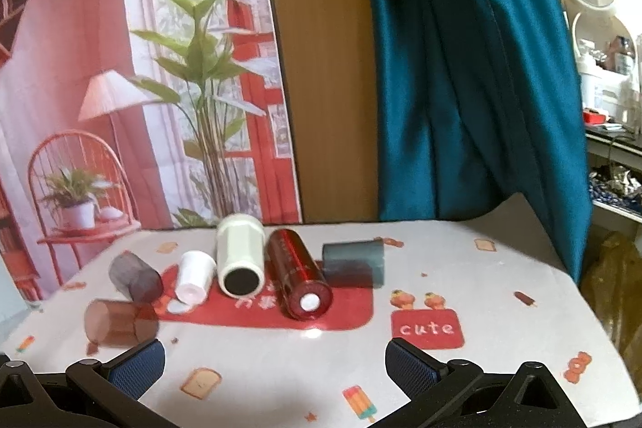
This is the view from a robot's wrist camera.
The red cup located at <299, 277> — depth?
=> 43.7 centimeters
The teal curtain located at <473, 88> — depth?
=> 41.5 centimeters
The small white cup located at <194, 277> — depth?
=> 49.6 centimeters
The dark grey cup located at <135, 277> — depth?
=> 50.2 centimeters
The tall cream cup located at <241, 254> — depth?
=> 49.0 centimeters
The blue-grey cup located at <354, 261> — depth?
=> 46.6 centimeters
